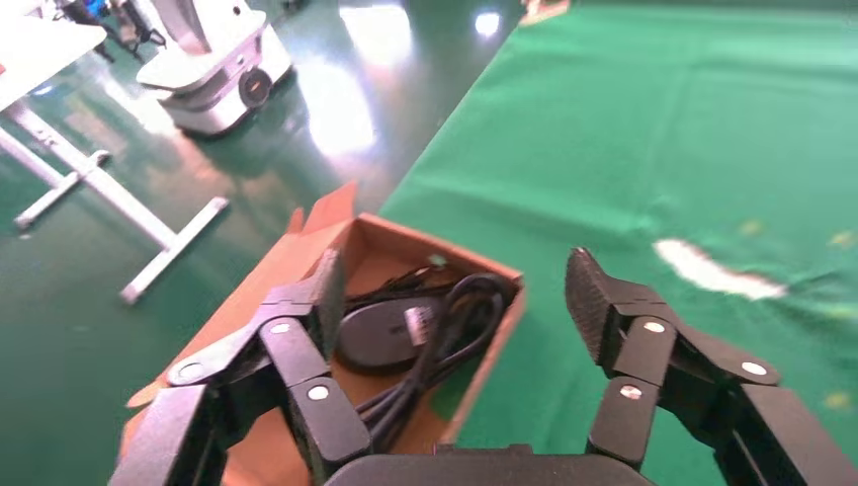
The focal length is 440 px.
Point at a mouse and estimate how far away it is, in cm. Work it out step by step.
Location: (381, 330)
Endpoints: (386, 300), (393, 371)
Apparent size = √((393 - 386)² + (371 - 300)²) = 71 px
True size ≈ 6.4 cm
Depth = focal length · true size / apparent size = 440 · 6.4 / 71 = 39.7 cm
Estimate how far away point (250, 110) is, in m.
2.00
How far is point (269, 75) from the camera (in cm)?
197.6
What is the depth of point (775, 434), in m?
0.08
